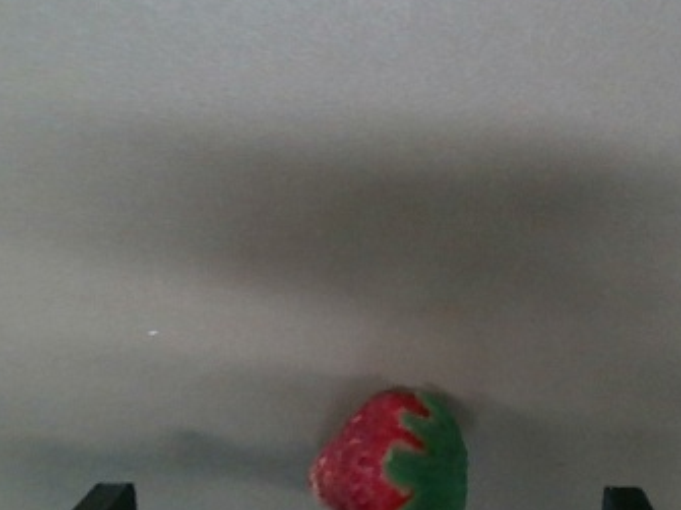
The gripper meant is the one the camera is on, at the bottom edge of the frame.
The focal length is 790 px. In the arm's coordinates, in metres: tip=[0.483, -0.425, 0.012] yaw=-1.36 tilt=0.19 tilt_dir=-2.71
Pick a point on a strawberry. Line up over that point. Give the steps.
Strawberry: at (389, 476)
Spot straight below the gripper: (371, 503)
Gap right in the image: about 0.004 m
Gap up in the image: about 0.013 m
Image right, in the arm's axes = (cos(yaw), sin(yaw)) = (cos(-1.36), sin(-1.36)) = (0.209, -0.978)
Image up, in the arm's axes = (-sin(yaw), cos(yaw)) = (0.978, 0.209)
Move = gap right * image right + gap up * image up = 0.004 * (0.209, -0.978) + 0.013 * (0.978, 0.209) = (0.014, -0.001) m
New position = tip + move = (0.483, -0.425) + (0.014, -0.001) = (0.497, -0.426) m
Length of the move = sqrt(0.014^2 + (-0.001)^2) = 0.014 m
Lined up to begin with (within 0.02 m)? 0.014 < 0.02, so yes
